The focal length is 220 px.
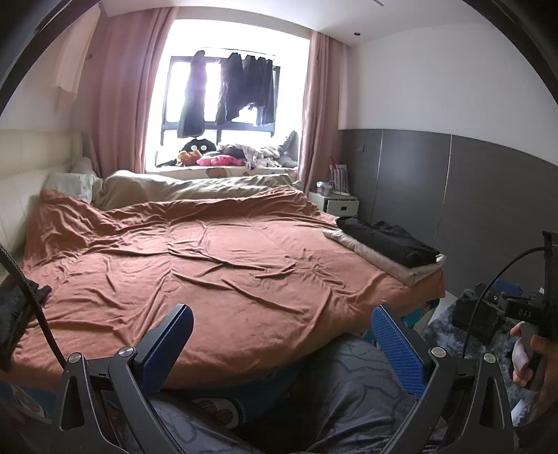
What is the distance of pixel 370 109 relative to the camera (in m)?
1.691

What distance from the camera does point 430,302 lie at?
25.52 inches

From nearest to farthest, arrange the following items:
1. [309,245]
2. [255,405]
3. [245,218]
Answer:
[255,405]
[309,245]
[245,218]

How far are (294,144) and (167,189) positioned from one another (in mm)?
1653

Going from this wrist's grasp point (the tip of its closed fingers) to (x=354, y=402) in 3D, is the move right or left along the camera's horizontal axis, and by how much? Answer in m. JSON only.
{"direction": "right", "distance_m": 0.116}

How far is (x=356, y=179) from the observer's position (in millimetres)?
2034

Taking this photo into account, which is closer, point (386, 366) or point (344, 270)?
point (386, 366)

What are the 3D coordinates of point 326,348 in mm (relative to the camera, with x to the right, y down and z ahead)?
(92, 216, 387)

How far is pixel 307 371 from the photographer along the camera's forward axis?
0.373 meters

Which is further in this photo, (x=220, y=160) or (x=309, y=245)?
(x=220, y=160)

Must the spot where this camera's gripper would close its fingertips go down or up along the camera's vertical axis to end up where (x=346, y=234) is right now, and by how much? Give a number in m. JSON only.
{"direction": "up", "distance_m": 0.062}

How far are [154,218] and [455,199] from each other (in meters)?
1.906

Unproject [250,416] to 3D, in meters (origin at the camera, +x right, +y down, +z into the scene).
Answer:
(-0.067, 0.392, 0.360)

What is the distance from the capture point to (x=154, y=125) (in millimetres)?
1887

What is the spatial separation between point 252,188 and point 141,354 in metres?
1.365

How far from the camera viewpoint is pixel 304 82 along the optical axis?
173.9cm

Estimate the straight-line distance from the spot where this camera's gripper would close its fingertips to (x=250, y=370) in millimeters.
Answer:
261

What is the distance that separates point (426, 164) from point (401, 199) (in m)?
0.387

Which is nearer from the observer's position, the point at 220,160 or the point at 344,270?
the point at 344,270

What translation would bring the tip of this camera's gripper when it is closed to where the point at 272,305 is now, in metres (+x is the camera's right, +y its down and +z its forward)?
(-0.018, 0.103, 0.322)

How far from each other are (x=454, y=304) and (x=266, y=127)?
2842 mm

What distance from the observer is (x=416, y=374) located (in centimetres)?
6.2

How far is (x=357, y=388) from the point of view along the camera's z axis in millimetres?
270

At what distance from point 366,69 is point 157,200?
7.642 ft

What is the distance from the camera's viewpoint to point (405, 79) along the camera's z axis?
1245 millimetres

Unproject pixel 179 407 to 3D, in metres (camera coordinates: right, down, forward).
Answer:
(-0.158, 0.259, 0.231)

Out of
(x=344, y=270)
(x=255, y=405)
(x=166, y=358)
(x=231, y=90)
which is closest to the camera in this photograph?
(x=166, y=358)
